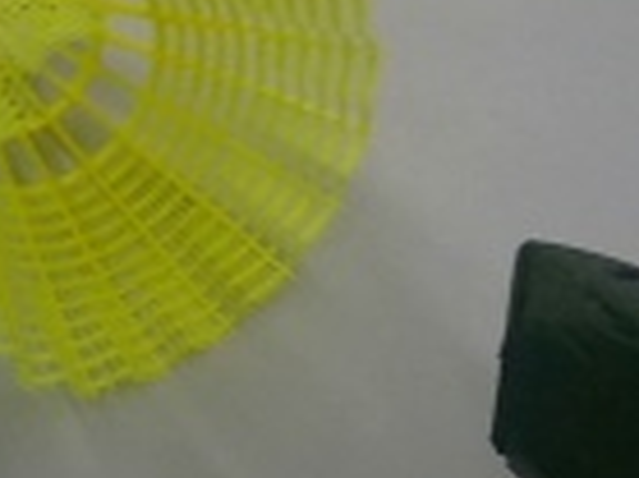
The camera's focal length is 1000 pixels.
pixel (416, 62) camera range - 0.185 m
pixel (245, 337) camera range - 0.150 m
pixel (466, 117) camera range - 0.180 m
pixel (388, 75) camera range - 0.182 m
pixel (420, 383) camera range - 0.152 m
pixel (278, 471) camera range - 0.141 m
